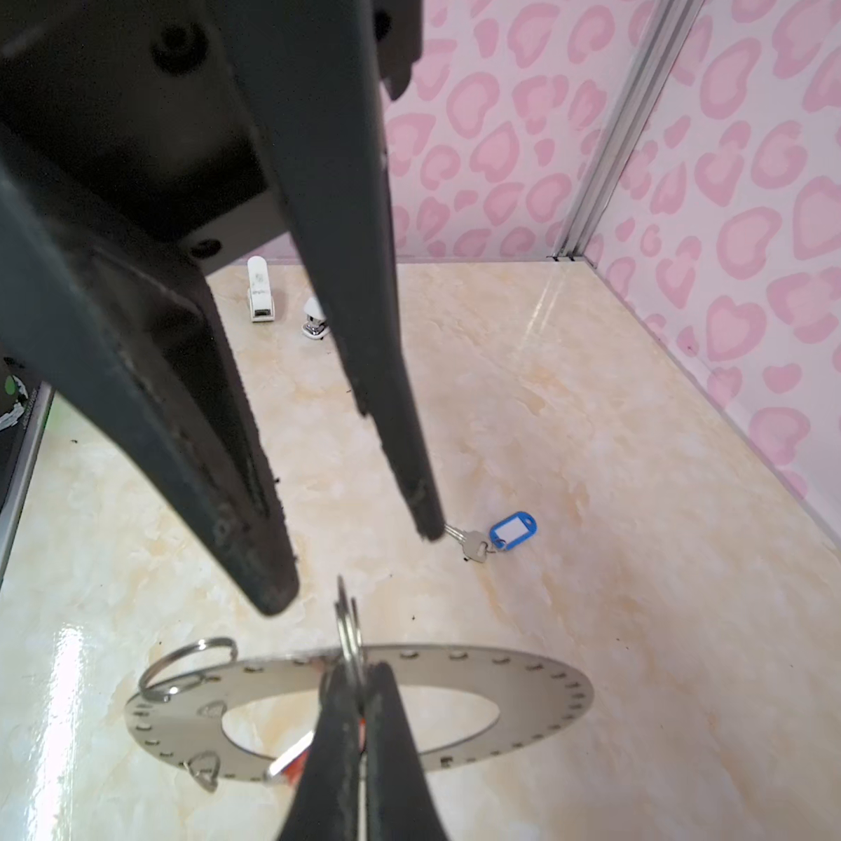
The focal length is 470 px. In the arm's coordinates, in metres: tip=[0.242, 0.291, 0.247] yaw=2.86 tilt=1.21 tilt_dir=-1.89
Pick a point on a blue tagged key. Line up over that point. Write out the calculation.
Blue tagged key: at (514, 530)
Spot straight below the gripper: (311, 818)
Offset right in the picture ≈ 0.161 m
Offset up in the picture ≈ 0.183 m
Picture right, in the arm's axes = (cos(yaw), sin(yaw)) = (cos(2.86), sin(2.86)) = (-0.961, 0.278)
Picture up, in the arm's axes = (-sin(yaw), cos(yaw)) = (-0.278, -0.961)
Move = offset right · picture right + offset up · picture up = 0.161 · (-0.961, 0.278) + 0.183 · (-0.278, -0.961) = (-0.206, -0.131) m
New position = tip + move = (0.242, 0.291) + (-0.206, -0.131) = (0.036, 0.160) m
Length of the move = √((-0.206)² + (-0.131)²) = 0.244 m
Already lined up (within 0.02 m)? 0.244 ≥ 0.02, so no
